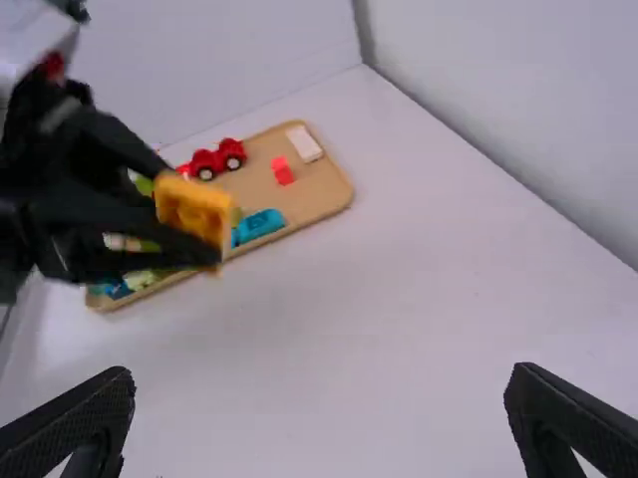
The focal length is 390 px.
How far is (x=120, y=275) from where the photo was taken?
196 millimetres

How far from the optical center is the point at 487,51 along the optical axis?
18.46 inches

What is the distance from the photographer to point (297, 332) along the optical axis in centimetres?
40.5

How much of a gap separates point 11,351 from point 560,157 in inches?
27.59

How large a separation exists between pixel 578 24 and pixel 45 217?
42.7cm

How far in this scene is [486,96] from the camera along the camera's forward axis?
1.656 feet

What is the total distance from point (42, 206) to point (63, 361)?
15.54 inches

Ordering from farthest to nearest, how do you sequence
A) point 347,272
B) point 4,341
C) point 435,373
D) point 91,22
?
point 91,22, point 4,341, point 347,272, point 435,373

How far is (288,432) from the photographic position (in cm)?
33.7

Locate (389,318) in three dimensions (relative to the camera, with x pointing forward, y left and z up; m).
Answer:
(0.389, -0.069, -0.074)

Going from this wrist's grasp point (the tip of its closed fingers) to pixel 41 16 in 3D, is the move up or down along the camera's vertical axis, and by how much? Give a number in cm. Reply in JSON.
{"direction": "up", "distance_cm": 11.0}

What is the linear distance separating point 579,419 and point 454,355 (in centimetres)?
29.5

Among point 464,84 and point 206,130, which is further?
point 206,130

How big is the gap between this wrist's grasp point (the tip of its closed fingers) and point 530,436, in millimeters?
47

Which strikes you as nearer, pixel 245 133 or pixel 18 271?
pixel 18 271

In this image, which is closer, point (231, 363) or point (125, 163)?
point (125, 163)

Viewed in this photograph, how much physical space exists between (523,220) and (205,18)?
603 millimetres

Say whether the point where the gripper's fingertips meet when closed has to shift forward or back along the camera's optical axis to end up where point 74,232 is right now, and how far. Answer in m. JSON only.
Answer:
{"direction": "forward", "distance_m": 0.073}

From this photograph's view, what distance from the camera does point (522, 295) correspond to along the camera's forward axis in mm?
368

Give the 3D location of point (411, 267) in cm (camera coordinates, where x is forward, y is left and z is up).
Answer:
(42.4, -9.9, -2.6)

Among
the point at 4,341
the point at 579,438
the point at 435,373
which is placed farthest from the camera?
the point at 4,341

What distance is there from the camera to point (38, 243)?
0.17 metres

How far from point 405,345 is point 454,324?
5.0 cm

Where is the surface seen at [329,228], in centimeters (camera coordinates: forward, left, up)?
(49.9, -1.2, 1.9)

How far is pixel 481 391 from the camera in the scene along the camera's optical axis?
319mm

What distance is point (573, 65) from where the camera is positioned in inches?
14.29

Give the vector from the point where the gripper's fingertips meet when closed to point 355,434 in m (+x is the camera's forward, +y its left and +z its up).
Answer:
(0.227, -0.028, -0.123)
